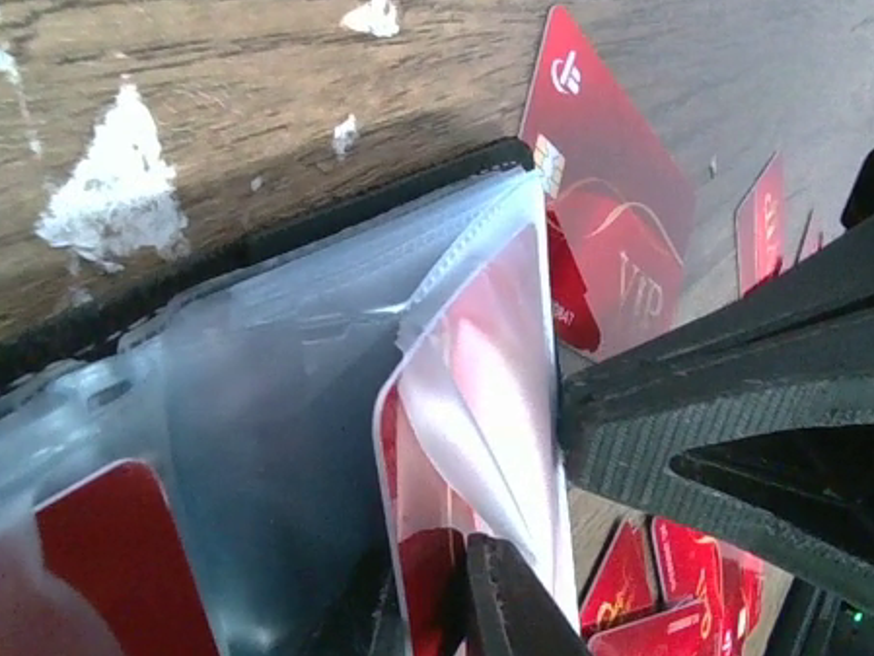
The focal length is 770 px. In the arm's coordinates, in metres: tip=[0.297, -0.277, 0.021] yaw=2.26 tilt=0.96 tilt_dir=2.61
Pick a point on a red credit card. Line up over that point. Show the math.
Red credit card: pixel (623, 199)
Spot straight below the gripper: (439, 586)
Gap right in the picture ≈ 0.086 m
Gap up in the picture ≈ 0.046 m
Picture right, in the arm's axes = (cos(yaw), sin(yaw)) = (cos(2.26), sin(2.26)) = (-0.636, 0.772)
Picture up, in the arm's axes = (-sin(yaw), cos(yaw)) = (-0.772, -0.636)
Move = gap right × picture right + gap up × picture up = 0.086 × (-0.636, 0.772) + 0.046 × (-0.772, -0.636) = (-0.090, 0.037) m
Goal = tip + move = (0.297, -0.277) + (-0.090, 0.037) = (0.207, -0.240) m
Distance to move = √((-0.090)² + 0.037²) = 0.097 m
Already lined up (within 0.02 m)? 0.097 ≥ 0.02, so no
